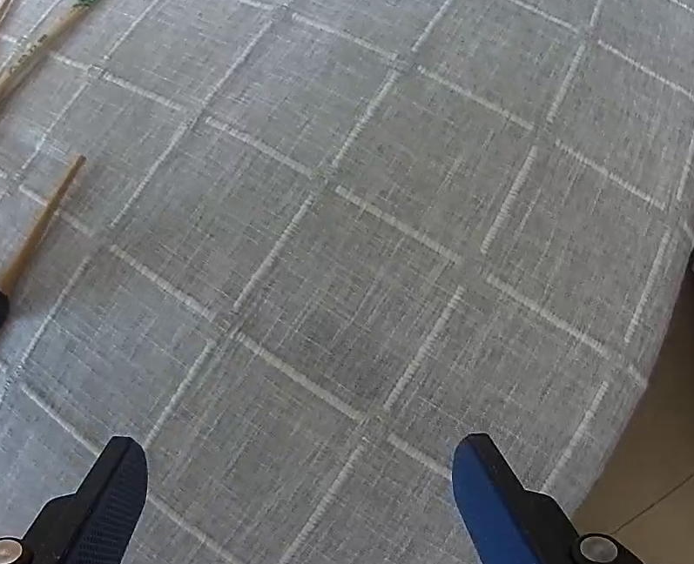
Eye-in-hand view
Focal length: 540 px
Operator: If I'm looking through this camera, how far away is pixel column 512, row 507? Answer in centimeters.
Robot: 9 cm.
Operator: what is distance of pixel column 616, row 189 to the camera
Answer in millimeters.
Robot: 213 mm.
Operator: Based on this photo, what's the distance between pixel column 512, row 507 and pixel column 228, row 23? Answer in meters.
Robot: 0.25 m.
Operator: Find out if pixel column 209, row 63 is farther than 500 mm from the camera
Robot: No.
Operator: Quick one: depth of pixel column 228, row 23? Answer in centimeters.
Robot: 25 cm.
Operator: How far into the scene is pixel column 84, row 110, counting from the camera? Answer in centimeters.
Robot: 24 cm.
